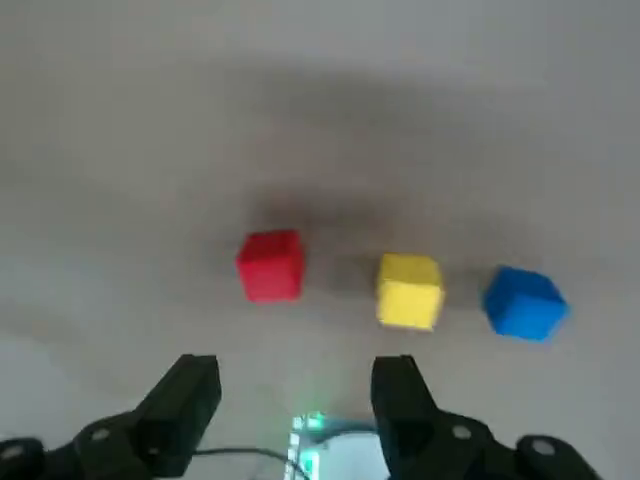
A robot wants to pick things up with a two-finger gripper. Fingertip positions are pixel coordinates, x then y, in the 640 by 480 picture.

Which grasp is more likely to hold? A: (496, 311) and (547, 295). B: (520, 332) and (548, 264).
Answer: B

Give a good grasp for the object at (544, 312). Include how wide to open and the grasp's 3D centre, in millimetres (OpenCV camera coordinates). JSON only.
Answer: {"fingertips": [[478, 322], [567, 283]], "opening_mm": 89, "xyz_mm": [195, 58, 378]}

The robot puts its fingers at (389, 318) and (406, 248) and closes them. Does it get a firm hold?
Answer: Yes

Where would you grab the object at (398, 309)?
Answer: [[365, 278], [446, 285]]

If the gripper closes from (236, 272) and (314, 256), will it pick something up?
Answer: Yes

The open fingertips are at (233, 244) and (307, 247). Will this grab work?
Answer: Yes

